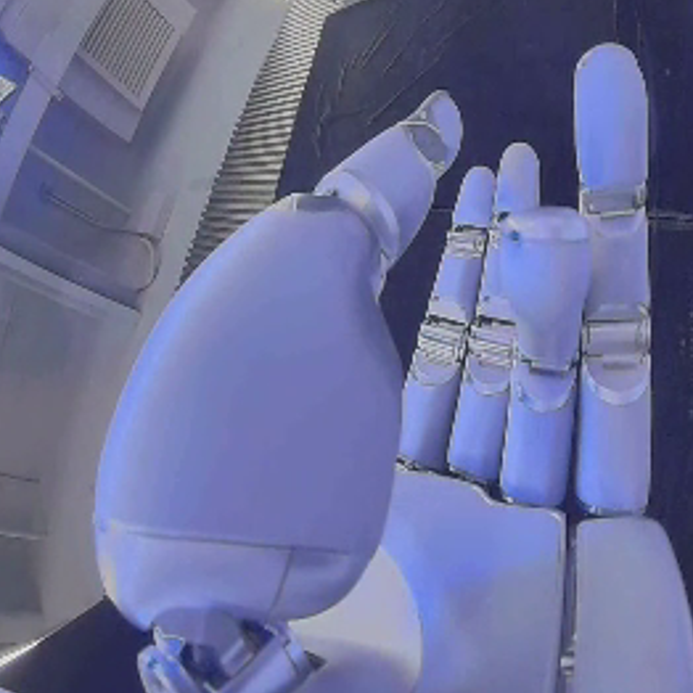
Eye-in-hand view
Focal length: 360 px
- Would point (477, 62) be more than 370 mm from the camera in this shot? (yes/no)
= yes
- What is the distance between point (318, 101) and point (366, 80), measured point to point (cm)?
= 18.5
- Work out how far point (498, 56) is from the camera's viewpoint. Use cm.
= 74.8
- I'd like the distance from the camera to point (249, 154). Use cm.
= 123.8
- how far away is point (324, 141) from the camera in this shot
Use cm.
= 102.4
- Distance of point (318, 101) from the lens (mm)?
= 1078
